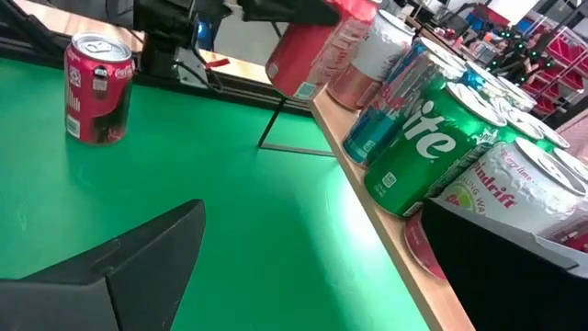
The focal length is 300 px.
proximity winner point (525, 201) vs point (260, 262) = point (525, 201)
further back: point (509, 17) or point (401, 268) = point (509, 17)
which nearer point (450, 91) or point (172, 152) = point (450, 91)
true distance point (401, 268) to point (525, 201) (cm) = 11
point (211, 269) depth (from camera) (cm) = 33
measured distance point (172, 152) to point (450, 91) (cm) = 35
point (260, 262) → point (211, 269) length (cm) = 6
